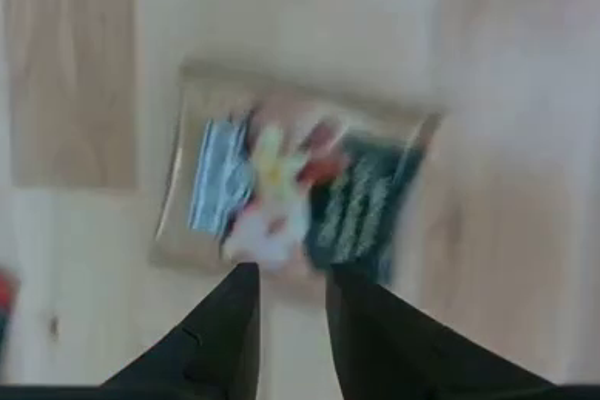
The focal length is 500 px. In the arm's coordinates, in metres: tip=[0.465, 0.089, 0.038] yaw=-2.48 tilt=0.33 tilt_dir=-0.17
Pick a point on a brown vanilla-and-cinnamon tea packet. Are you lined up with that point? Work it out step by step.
Brown vanilla-and-cinnamon tea packet: at (296, 162)
Spot straight below the gripper: (313, 241)
Error right in the picture ~ -0.005 m
Error up in the picture ~ 0.023 m
Picture right, in the arm's axes = (cos(yaw), sin(yaw)) = (cos(-2.48), sin(-2.48)) = (-0.789, -0.614)
Picture up, in the arm's axes = (-sin(yaw), cos(yaw)) = (0.614, -0.789)
Move = error right * picture right + error up * picture up = -0.005 * (-0.789, -0.614) + 0.023 * (0.614, -0.789) = (0.018, -0.015) m
Goal = tip + move = (0.465, 0.089) + (0.018, -0.015) = (0.483, 0.074) m
Length of the move = sqrt(0.018**2 + (-0.015)**2) = 0.023 m
Lined up (within 0.02 m)? 0.023 >= 0.02, so no
